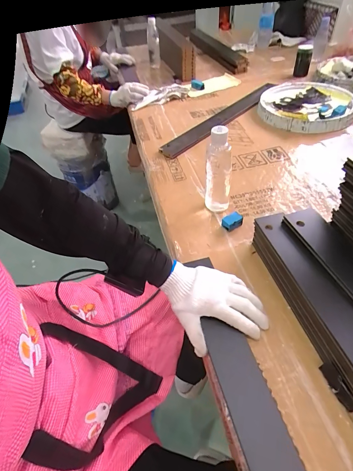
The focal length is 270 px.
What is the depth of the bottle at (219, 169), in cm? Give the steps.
Edges: (219, 125), (217, 213)
True size ≈ 18.5 cm
Apparent size = √((219 − 217)² + (213 − 125)²) = 88 px
Depth = focal length × true size ÷ apparent size = 270 × 18.5 ÷ 88 = 56.8 cm
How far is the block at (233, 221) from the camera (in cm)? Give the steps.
Edges: (222, 226), (242, 215)
True size ≈ 5.0 cm
Apparent size = √((242 − 222)² + (226 − 215)²) = 23 px
Depth = focal length × true size ÷ apparent size = 270 × 5.0 ÷ 23 = 58.7 cm
